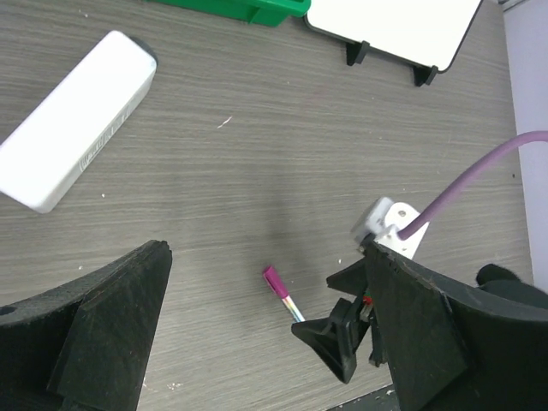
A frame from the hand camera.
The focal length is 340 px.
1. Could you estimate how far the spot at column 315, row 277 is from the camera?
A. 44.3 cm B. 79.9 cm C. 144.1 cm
A. 44.3 cm
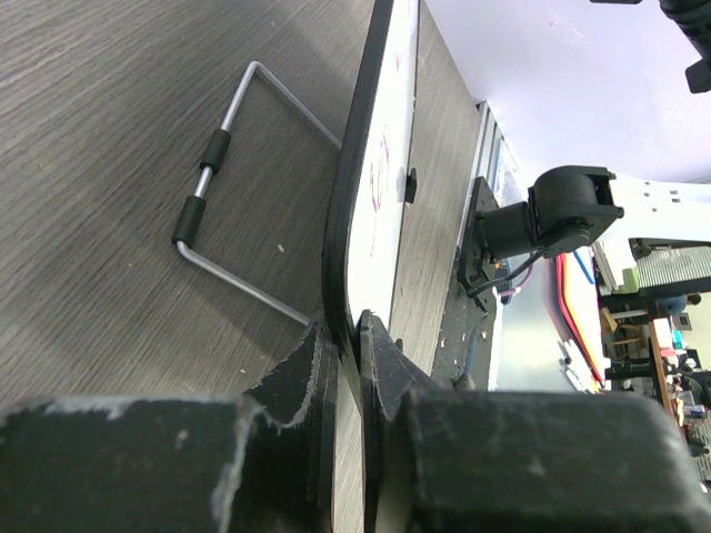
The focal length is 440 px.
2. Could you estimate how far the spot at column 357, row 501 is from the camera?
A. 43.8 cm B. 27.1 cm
B. 27.1 cm
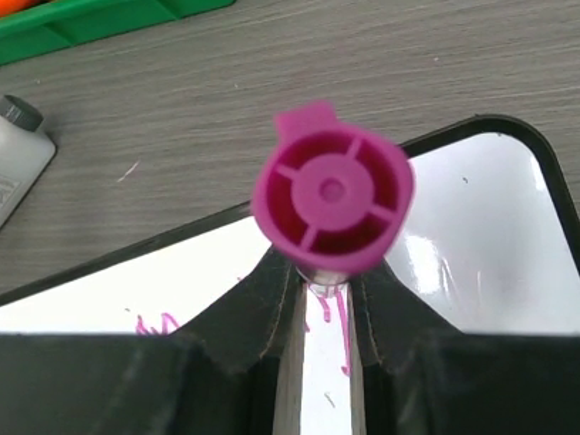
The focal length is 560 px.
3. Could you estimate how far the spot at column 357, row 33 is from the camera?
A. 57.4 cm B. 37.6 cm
B. 37.6 cm
